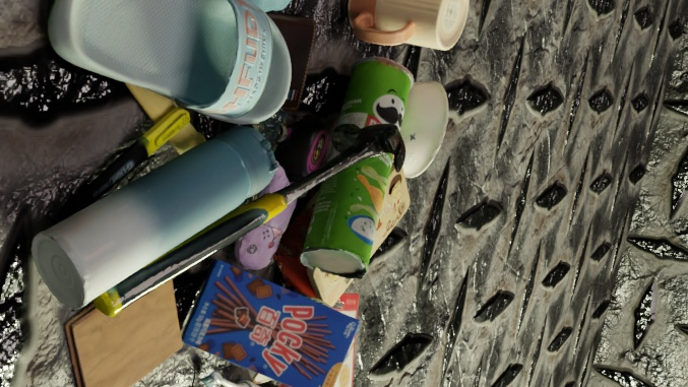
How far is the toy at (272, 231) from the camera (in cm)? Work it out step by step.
Opposite edges: (289, 179), (242, 267)
True span across the line of sight ≈ 10.0 cm
Apparent span = √((289 − 242)² + (267 − 179)²) = 100 px
Focal length ≈ 930 px
Depth = focal length × true span ÷ apparent span = 930 × 10.0 ÷ 100 = 93.0 cm
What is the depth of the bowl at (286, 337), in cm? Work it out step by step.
Opposite edges: (250, 335), (330, 335)
True span across the line of sight ≈ 8.5 cm
Apparent span = 330 − 250 = 80 px
Depth = focal length × true span ÷ apparent span = 930 × 8.5 ÷ 80 = 98.8 cm
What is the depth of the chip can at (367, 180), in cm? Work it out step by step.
Opposite edges: (383, 58), (331, 274)
True span across the line of sight ≈ 23.4 cm
Apparent span = √((383 − 331)² + (274 − 58)²) = 222 px
Depth = focal length × true span ÷ apparent span = 930 × 23.4 ÷ 222 = 98.0 cm
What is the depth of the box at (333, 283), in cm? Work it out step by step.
Opposite edges: (396, 171), (304, 293)
True span across the line of sight ≈ 17.1 cm
Apparent span = √((396 − 304)² + (293 − 171)²) = 153 px
Depth = focal length × true span ÷ apparent span = 930 × 17.1 ÷ 153 = 103.9 cm
